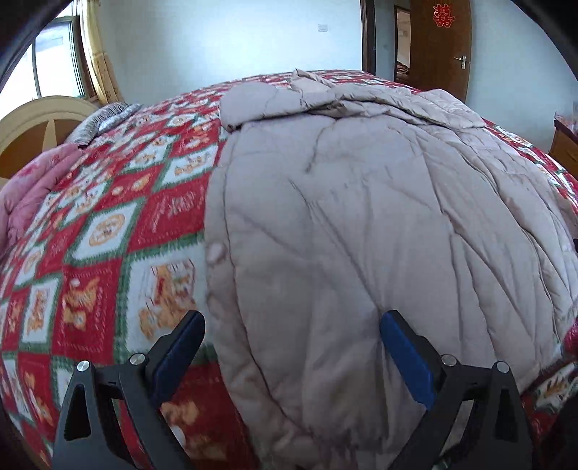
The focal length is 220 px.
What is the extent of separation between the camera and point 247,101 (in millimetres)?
259

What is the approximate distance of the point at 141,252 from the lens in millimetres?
155

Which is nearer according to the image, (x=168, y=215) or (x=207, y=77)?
(x=168, y=215)

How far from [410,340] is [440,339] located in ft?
0.080

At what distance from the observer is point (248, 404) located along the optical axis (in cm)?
8.0

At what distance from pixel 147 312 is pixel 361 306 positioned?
0.134 m

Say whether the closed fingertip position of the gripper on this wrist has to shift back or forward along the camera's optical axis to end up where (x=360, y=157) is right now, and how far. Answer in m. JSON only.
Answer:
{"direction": "forward", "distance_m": 0.035}

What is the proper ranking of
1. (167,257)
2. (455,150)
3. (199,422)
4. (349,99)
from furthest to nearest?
1. (349,99)
2. (455,150)
3. (167,257)
4. (199,422)

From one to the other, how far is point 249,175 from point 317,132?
3.97 inches

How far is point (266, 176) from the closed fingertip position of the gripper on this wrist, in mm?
93

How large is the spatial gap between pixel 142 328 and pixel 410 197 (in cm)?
19.4

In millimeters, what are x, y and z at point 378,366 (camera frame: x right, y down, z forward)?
(37, 50, 80)

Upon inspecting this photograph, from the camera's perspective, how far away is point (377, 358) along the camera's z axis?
0.082 m

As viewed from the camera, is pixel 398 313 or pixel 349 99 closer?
pixel 398 313

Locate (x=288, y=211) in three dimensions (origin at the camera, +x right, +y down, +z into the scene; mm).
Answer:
(-2, -21, 127)

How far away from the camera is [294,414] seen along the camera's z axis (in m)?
0.075

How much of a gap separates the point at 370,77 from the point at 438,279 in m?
1.078

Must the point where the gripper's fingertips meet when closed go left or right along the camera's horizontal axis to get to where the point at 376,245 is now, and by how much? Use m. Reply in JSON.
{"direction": "right", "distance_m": 0.042}

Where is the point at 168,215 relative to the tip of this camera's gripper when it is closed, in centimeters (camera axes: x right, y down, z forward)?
(-11.4, -6.6, 5.3)

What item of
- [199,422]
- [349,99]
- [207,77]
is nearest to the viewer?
[199,422]

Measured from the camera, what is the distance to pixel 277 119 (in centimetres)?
23.5

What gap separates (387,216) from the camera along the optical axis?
11.6 cm

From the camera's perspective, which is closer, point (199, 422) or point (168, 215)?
point (199, 422)

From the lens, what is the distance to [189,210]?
0.183m

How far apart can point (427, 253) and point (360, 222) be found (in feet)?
0.131

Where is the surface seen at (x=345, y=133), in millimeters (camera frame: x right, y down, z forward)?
(53, -115, 195)

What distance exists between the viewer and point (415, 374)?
0.061m
